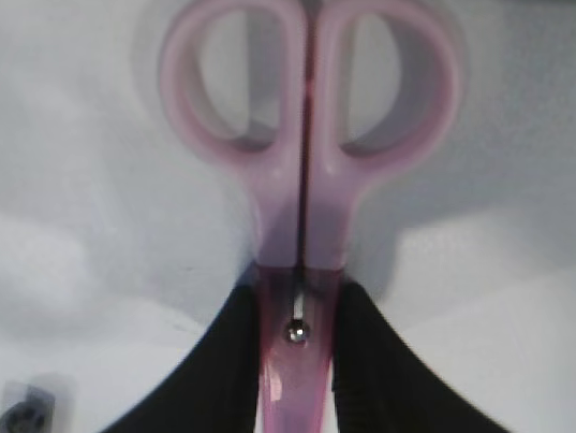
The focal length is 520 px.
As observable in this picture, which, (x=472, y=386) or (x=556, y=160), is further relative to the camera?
(x=472, y=386)

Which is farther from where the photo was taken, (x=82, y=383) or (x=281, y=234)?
(x=82, y=383)

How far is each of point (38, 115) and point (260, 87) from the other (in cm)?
4.3

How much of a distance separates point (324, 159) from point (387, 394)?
0.138 feet

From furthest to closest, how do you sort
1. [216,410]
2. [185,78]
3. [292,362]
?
[292,362] → [185,78] → [216,410]

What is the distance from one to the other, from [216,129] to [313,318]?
45 millimetres

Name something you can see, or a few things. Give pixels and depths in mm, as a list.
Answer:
- scissors (301, 210): 106 mm

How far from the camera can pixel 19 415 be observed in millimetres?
131

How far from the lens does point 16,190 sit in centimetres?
10.8

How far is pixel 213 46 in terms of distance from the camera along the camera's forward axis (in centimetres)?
9.1

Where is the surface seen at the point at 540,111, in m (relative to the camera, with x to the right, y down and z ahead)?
(0.046, -0.019, 0.094)

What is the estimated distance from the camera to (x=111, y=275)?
117mm

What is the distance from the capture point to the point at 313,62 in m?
0.090

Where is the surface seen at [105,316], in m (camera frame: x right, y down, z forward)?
(-0.041, 0.023, 0.123)

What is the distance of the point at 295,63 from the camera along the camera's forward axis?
8.9 cm

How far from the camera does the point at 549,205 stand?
103 mm

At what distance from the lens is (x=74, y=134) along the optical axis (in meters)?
0.101

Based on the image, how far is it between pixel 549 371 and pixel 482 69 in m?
0.075
